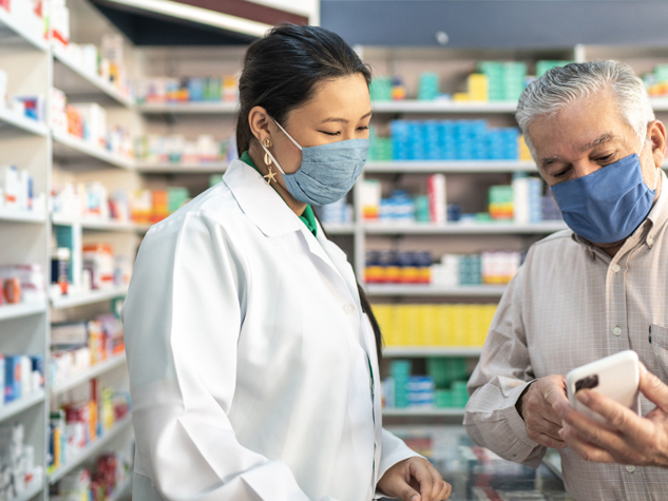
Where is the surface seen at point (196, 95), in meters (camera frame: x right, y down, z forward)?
(-1.11, -1.25, 4.83)

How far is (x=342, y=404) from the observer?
115 centimetres

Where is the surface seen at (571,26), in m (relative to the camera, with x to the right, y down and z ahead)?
(1.89, -1.78, 4.74)

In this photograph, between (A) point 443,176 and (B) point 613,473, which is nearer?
(B) point 613,473

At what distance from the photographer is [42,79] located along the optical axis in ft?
10.3

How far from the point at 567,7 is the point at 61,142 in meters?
3.89

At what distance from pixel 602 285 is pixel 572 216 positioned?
175 millimetres

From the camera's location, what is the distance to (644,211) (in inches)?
50.9

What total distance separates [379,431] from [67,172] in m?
3.91

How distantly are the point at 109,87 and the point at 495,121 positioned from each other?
317 centimetres

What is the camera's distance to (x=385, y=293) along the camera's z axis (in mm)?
5006

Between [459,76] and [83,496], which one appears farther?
[459,76]

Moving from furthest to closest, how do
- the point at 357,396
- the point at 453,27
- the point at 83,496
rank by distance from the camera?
the point at 453,27 > the point at 83,496 > the point at 357,396

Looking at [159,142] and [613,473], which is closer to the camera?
[613,473]

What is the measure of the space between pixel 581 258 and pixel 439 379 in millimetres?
3570

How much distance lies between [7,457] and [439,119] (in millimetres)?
3910

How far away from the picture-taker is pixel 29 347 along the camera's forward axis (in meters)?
3.08

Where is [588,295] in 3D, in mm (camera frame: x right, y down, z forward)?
(582, 104, 1363)

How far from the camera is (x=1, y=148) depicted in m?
3.08

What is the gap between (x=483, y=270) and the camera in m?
4.75

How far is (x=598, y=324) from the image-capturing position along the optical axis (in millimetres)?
1335

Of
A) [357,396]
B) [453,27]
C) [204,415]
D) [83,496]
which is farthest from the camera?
[453,27]

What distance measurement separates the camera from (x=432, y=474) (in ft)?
4.12
